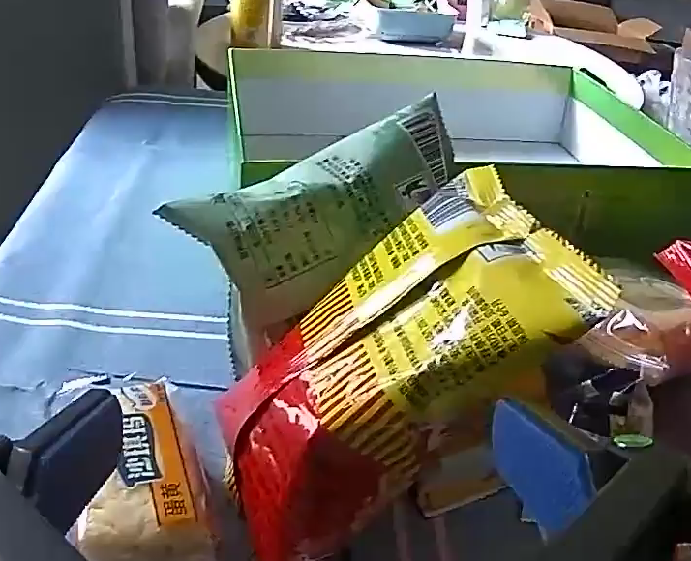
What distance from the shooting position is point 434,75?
1.666 ft

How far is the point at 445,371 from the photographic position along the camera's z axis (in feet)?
0.589

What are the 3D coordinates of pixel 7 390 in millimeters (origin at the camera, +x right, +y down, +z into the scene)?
(-136, 46, 270)

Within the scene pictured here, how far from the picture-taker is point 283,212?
0.250 m

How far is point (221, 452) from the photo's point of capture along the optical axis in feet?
0.852

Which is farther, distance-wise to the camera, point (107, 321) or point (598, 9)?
point (598, 9)

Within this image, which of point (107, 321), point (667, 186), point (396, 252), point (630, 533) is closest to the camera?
point (630, 533)

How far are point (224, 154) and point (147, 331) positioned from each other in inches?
8.05

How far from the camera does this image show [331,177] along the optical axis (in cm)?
26.3

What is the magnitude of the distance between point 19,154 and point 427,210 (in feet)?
2.024

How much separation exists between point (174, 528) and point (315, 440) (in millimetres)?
50

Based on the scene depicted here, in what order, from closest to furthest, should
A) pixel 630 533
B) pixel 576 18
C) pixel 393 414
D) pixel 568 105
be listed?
pixel 630 533 < pixel 393 414 < pixel 568 105 < pixel 576 18

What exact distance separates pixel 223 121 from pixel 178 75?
0.390m

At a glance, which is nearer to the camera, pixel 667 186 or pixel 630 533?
pixel 630 533

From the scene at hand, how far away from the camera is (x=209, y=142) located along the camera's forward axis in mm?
502

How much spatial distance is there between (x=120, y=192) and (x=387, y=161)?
0.216 m

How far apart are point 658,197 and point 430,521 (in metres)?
0.219

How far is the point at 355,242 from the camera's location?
0.259 m

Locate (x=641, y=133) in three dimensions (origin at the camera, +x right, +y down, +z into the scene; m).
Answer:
(0.197, -0.094, 0.446)

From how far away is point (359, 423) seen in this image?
0.186 metres

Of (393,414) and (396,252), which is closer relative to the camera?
(393,414)

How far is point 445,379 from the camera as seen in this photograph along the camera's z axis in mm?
180

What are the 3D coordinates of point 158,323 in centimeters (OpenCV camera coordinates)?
(-8.4, 2.0, 32.0)
